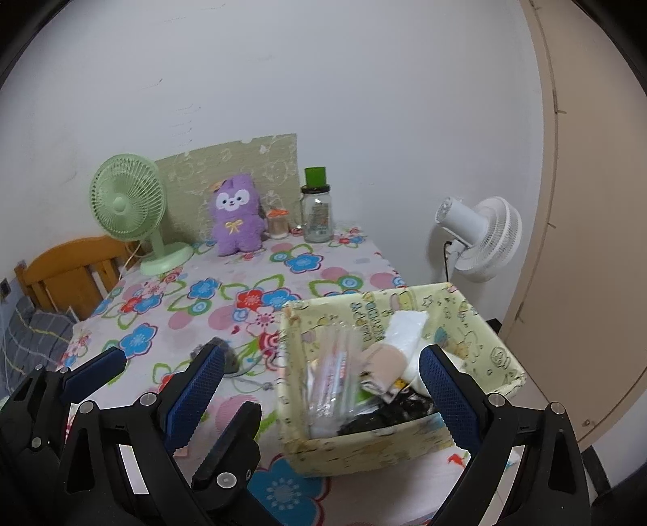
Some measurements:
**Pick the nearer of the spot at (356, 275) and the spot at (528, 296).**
the spot at (356, 275)

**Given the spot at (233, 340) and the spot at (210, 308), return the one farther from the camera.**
the spot at (210, 308)

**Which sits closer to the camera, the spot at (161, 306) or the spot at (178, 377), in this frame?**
the spot at (178, 377)

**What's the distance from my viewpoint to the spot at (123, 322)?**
388 mm

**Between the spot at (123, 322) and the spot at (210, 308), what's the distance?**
211 mm

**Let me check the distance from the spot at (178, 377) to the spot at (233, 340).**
288 mm

